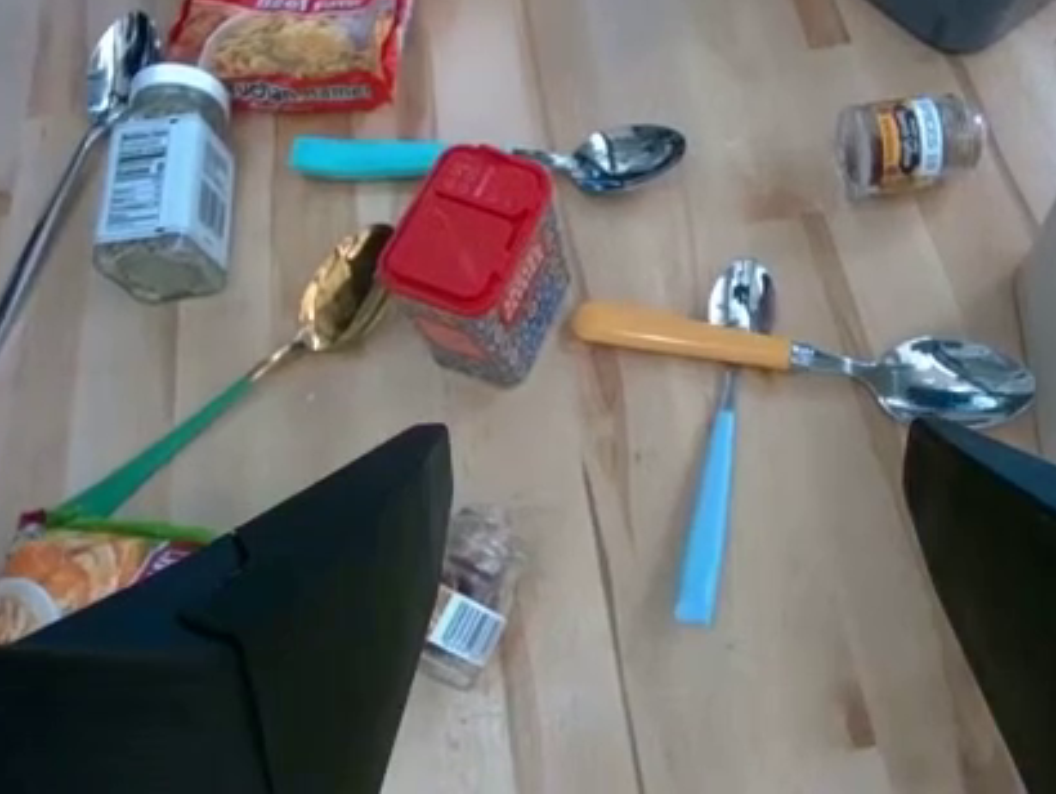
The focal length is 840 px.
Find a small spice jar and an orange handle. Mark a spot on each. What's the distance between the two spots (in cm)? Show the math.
Small spice jar: pixel (168, 186), depth ≈ 37.1 cm
Orange handle: pixel (614, 326), depth ≈ 36.7 cm
Gap in the image plane ≈ 20.7 cm
Depth gap = 37.1 - 36.7 = 0.4 cm
Total distance = √(gap in the image plane² + depth gap²) = √(20.7² + 0.4²) = 20.7 cm
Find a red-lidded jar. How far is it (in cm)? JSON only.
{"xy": [472, 269], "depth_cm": 30.0}
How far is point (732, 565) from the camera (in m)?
0.33
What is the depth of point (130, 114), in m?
0.39
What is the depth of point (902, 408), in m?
0.34
